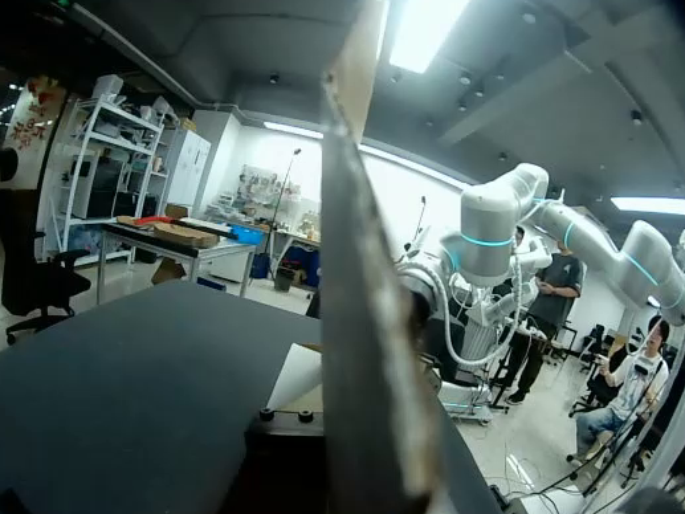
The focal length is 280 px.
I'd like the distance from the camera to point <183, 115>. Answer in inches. 138.2
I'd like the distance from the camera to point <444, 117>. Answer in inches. 146.2
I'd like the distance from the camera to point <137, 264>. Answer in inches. 109.6
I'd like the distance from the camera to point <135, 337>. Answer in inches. 14.2
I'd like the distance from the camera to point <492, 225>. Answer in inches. 17.2
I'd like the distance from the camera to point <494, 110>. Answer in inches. 99.3
